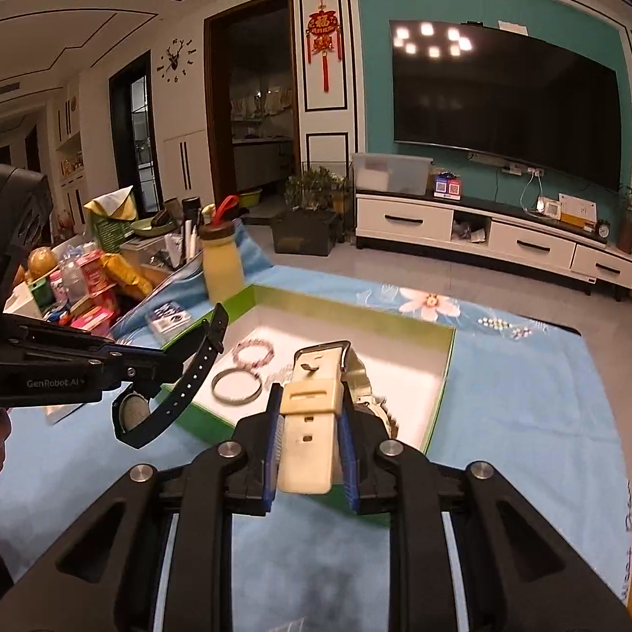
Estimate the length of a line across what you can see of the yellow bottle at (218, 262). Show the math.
Real span ≈ 6.5 cm
Endpoints: (202, 266), (240, 258)
Apparent span = √((240 − 202)² + (266 − 258)²) = 39 px
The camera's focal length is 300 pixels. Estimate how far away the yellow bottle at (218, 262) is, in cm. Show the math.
Distance from the camera = focal length × real span ÷ apparent span = 300 × 6.5 ÷ 39 = 50.0 cm
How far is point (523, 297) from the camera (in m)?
1.371
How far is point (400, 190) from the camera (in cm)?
163.4
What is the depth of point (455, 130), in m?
1.475
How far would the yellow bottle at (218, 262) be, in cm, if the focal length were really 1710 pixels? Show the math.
Distance from the camera = focal length × real span ÷ apparent span = 1710 × 6.5 ÷ 39 = 285.0 cm
